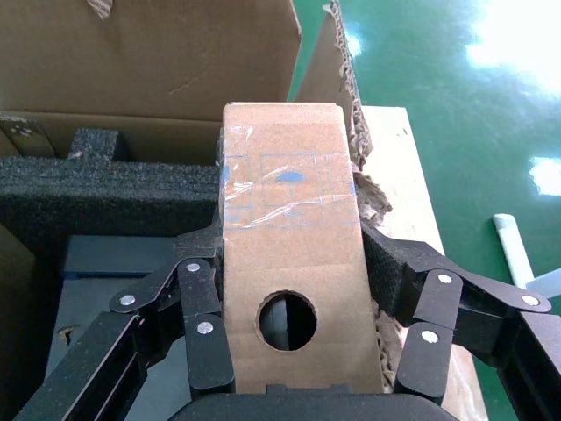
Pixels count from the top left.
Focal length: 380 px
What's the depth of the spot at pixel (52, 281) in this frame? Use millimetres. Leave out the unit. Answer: 480
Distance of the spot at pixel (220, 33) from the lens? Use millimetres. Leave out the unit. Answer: 312
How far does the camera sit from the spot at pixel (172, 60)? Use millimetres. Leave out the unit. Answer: 330
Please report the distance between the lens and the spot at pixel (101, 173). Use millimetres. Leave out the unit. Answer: 362
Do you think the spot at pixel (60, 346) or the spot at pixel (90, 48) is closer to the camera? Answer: spot at pixel (90, 48)
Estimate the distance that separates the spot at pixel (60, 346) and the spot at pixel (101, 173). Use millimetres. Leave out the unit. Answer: 178
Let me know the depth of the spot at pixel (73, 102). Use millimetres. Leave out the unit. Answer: 361
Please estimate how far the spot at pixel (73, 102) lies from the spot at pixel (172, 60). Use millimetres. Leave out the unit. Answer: 114
